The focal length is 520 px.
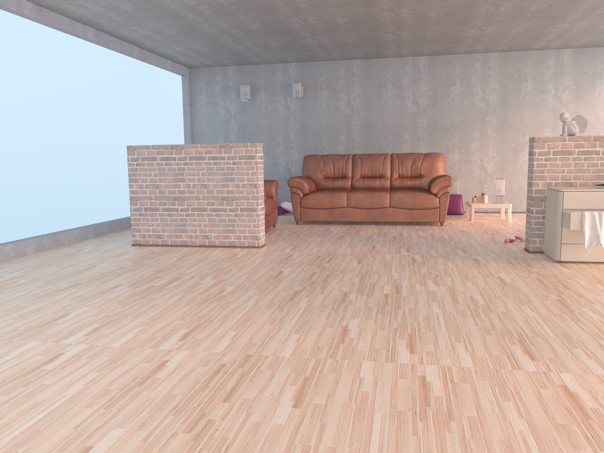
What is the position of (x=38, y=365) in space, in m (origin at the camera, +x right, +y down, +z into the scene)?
(-1.16, 0.61, 2.31)

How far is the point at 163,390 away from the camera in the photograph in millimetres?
2034

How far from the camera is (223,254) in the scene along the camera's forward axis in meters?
4.98

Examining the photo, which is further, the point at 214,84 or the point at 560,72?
the point at 214,84

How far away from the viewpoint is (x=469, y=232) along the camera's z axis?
6.23 metres

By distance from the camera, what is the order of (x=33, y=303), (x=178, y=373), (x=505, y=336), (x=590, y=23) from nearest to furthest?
(x=178, y=373), (x=505, y=336), (x=33, y=303), (x=590, y=23)

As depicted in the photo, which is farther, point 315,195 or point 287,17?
point 315,195

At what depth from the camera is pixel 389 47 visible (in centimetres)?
753

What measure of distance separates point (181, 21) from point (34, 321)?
4168 millimetres

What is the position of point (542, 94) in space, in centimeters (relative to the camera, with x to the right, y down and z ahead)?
(367, -201, 796)

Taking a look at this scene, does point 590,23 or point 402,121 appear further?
point 402,121

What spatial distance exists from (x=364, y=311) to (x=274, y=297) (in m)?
0.64

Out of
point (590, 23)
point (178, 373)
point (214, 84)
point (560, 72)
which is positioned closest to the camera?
point (178, 373)

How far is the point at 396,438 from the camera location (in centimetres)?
166

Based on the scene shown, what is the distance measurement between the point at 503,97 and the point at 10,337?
24.7ft

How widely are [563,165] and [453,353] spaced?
303cm

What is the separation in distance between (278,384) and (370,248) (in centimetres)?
323

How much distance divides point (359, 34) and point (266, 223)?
272cm

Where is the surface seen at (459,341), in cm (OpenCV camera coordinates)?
(76, 56, 253)

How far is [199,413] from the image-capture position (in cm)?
185

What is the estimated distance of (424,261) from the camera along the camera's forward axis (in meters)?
4.50

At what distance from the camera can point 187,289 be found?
363 cm

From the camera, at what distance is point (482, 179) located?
8.28m
